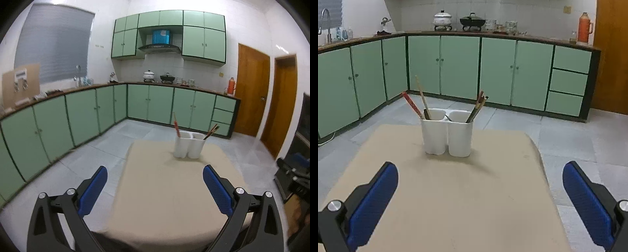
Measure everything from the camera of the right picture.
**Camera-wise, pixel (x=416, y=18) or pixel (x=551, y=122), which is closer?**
Comparing pixel (x=416, y=18) and pixel (x=551, y=122), the smaller distance from the camera belongs to pixel (x=551, y=122).

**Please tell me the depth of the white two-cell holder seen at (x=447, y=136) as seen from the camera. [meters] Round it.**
From the look of it, the white two-cell holder seen at (x=447, y=136) is 0.6 m from the camera.

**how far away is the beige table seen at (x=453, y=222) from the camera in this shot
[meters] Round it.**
The estimated depth of the beige table seen at (x=453, y=222) from the camera is 0.4 m.

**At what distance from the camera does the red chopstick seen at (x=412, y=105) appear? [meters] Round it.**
Measured from the camera, the red chopstick seen at (x=412, y=105) is 0.5 m away.

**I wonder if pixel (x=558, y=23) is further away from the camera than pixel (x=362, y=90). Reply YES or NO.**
YES.

